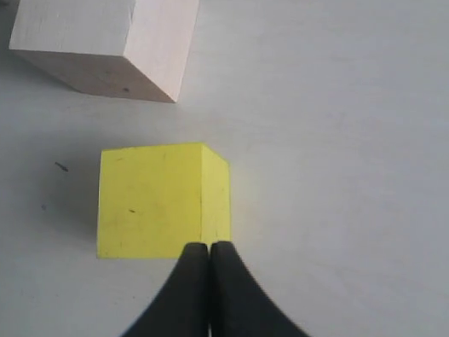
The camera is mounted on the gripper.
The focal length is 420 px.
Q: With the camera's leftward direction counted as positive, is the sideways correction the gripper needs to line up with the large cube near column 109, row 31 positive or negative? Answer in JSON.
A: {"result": "positive"}
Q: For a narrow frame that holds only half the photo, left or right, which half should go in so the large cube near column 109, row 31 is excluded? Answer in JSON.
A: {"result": "right"}
